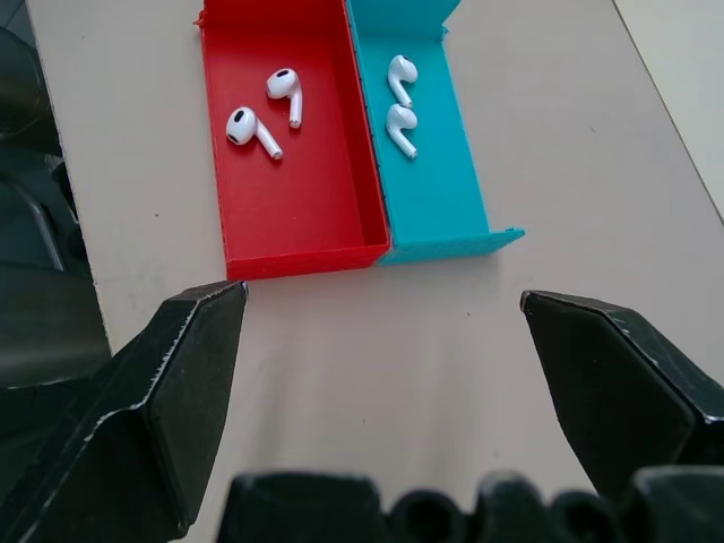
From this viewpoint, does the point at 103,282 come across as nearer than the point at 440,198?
Yes

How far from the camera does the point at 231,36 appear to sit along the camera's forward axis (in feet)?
0.805

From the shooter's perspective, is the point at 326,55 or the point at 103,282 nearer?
the point at 103,282

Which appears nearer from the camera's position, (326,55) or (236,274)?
(236,274)

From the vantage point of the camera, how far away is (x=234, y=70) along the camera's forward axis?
0.241 m

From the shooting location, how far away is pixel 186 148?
0.224m

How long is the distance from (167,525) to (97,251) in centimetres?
16.7

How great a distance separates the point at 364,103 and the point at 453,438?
0.172m

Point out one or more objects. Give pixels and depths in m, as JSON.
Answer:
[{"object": "earbuds", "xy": [284, 83], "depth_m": 0.233}]

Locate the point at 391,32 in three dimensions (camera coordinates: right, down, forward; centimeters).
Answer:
(2.2, -14.5, 27.2)

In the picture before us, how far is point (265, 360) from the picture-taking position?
0.674ft

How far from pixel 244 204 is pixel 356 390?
10.6 cm

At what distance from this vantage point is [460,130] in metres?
0.272

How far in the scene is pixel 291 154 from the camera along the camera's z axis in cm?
23.6

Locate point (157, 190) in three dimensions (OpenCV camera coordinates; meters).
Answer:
(-0.096, -0.038, 0.214)

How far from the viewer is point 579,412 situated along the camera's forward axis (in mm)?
81

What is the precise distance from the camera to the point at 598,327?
7.4 centimetres

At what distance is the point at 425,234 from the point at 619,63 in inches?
8.81
